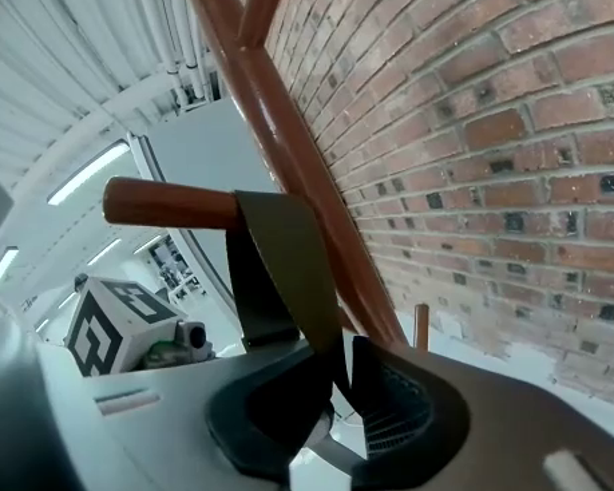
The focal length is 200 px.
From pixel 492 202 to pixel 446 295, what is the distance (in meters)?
0.364

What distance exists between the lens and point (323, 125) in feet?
2.121

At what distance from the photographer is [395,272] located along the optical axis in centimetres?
74.7

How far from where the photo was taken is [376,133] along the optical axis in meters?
0.455

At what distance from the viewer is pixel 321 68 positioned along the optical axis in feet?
1.583

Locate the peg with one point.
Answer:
(166,202)

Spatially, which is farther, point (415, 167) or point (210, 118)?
point (210, 118)

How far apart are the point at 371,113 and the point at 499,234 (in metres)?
0.410

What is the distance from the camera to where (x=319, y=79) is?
523mm

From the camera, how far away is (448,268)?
0.464 metres

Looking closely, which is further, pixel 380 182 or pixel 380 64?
pixel 380 182

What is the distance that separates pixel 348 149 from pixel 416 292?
1.885 ft

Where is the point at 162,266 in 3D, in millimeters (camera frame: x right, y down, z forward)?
(-4056, 588, 5239)

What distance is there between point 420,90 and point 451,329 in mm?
749

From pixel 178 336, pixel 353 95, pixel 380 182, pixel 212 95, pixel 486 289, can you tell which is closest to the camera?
pixel 178 336

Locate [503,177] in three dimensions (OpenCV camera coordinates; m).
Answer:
(0.324, -0.118, 0.230)

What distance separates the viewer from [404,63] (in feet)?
0.902

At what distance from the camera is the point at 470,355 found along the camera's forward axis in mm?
540
